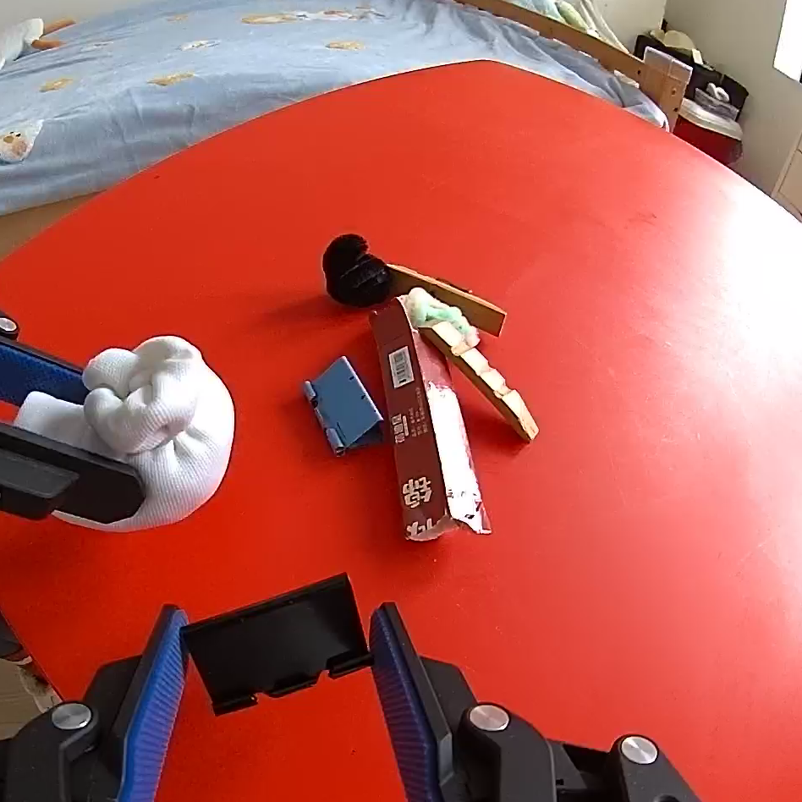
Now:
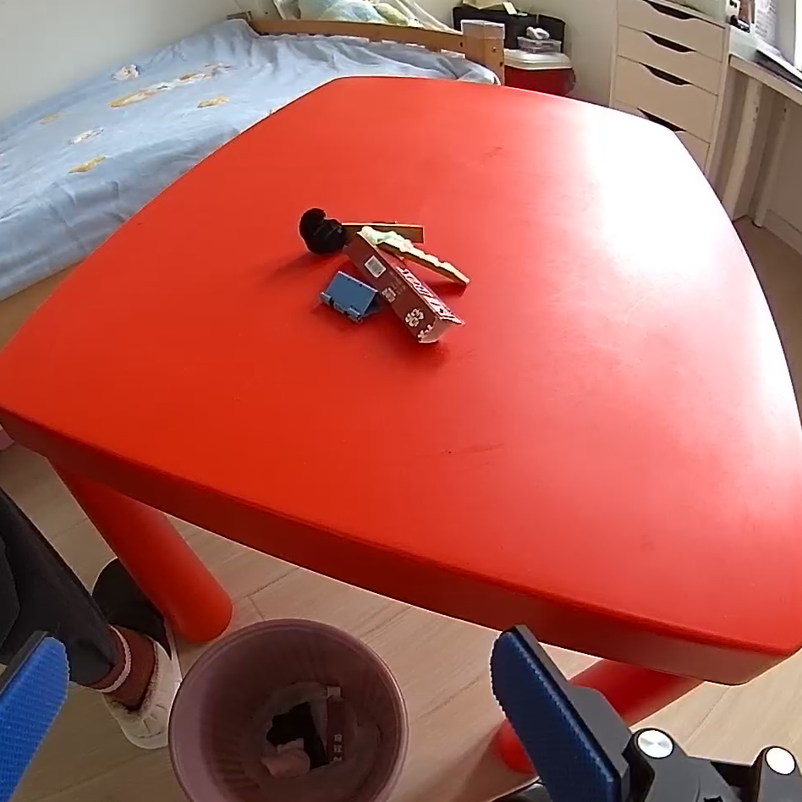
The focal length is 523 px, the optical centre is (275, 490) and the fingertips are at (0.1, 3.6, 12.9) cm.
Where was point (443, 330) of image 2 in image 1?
[449, 532]
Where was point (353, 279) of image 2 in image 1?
[356, 380]
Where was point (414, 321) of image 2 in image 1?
[414, 500]
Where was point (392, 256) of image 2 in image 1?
[435, 358]
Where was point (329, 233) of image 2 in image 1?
[364, 279]
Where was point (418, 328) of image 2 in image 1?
[414, 515]
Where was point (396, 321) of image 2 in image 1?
[391, 482]
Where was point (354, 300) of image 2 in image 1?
[346, 417]
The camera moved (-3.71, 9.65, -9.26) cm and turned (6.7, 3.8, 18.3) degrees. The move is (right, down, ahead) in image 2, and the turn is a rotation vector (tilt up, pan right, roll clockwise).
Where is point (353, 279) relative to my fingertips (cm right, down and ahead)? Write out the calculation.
Match in image 1: (356, 380)
Lens distortion: too large to triangulate
Estimated depth ≈ 27.8 cm
Right of the camera ≈ 4.4 cm
Down from the camera ≈ -12.0 cm
From the fingertips = (right, down, depth) − fingertips = (4.4, -12.0, 27.8) − (0.1, 3.6, 12.9) = (4.3, -15.6, 14.9) cm
Would closing now pinch that exact spot? no
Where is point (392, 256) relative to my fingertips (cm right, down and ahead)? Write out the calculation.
Match in image 1: (435, 358)
Lens distortion: too large to triangulate
Estimated depth ≈ 28.3 cm
Right of the camera ≈ 7.0 cm
Down from the camera ≈ -13.9 cm
From the fingertips = (right, down, depth) − fingertips = (7.0, -13.9, 28.3) − (0.1, 3.6, 12.9) = (6.9, -17.5, 15.4) cm
Would closing now pinch that exact spot? no
